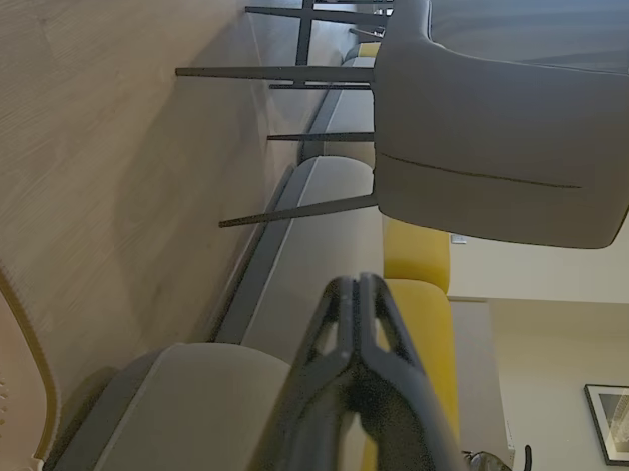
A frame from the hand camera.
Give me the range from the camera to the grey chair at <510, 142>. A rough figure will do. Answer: 91 centimeters
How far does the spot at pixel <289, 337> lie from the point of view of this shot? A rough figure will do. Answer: 113 centimeters
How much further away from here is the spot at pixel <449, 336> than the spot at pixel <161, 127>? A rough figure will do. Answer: 109 centimeters
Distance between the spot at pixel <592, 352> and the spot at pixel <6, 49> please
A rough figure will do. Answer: 293 centimeters
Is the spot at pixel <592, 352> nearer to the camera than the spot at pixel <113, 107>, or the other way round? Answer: the spot at pixel <113, 107>
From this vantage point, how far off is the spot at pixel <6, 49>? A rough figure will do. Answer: 63 centimeters
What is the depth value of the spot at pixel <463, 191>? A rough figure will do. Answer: 102 centimeters
